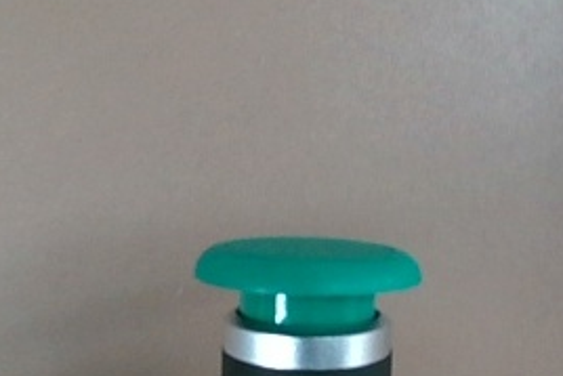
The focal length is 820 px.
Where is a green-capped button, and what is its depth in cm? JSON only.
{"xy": [301, 286], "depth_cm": 13.1}
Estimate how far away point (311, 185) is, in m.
0.33
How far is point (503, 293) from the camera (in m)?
0.34
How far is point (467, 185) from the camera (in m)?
0.33
